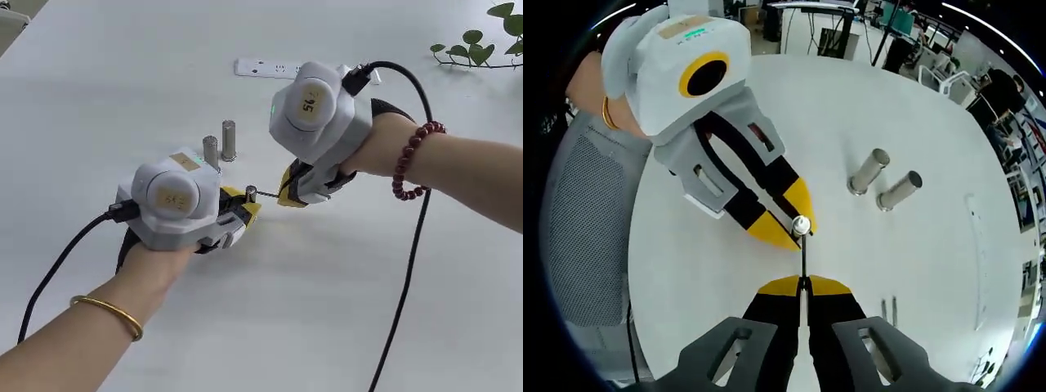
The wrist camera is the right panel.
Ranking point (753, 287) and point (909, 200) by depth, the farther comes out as point (909, 200).
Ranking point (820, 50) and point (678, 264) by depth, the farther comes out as point (820, 50).
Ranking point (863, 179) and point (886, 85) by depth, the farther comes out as point (886, 85).
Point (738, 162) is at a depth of 20.6 cm.
